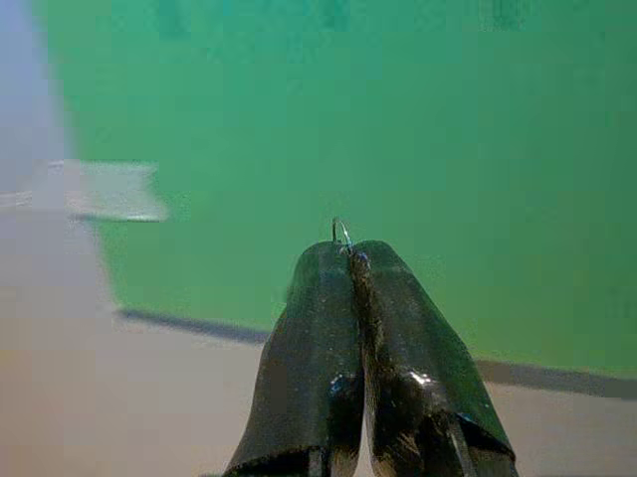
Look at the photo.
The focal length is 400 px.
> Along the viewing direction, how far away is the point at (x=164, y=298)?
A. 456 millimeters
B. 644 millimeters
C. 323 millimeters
C.
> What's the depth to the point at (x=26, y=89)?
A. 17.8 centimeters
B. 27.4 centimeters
B.
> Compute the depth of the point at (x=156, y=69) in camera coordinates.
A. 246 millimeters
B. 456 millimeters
A.
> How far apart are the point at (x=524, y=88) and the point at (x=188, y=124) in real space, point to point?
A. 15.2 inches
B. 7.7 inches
B.
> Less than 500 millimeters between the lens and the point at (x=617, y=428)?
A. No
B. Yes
B.
